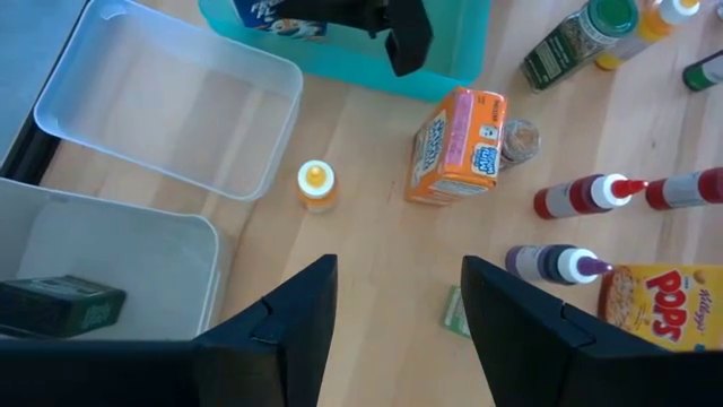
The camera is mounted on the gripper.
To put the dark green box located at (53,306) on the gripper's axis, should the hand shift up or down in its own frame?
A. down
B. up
A.

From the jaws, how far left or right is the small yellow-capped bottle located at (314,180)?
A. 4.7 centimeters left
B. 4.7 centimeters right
A.

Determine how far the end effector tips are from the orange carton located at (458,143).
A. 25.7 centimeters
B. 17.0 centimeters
B.

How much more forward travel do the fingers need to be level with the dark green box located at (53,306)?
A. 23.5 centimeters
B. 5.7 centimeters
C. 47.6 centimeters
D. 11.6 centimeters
D.

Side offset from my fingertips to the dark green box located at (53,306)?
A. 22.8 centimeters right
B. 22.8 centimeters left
B.

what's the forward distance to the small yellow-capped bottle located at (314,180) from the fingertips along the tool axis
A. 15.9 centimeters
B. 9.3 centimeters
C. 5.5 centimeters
A.

